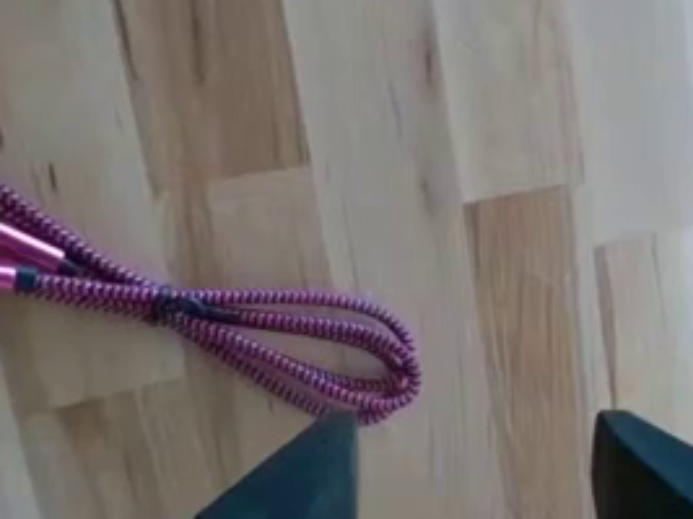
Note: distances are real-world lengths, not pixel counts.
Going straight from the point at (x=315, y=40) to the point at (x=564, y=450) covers 151 mm.
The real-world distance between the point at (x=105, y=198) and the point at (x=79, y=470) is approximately 71 mm.
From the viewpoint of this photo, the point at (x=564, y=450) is 270 mm away.
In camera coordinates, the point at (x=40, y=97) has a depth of 214 mm.
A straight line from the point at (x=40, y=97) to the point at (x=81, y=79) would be 11 mm long.
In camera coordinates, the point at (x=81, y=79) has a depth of 216 mm.
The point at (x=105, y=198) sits 220 mm from the camera.
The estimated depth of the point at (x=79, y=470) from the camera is 221 mm.
